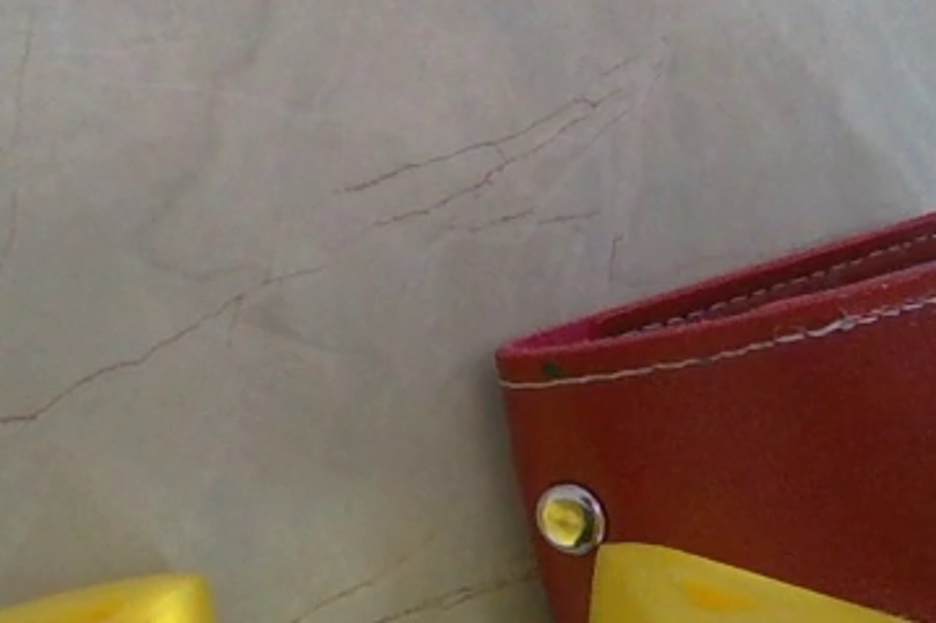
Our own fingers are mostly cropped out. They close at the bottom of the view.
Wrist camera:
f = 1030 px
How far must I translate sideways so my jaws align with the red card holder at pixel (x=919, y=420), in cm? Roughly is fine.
right 5cm

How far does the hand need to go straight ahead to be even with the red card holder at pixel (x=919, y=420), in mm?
7mm

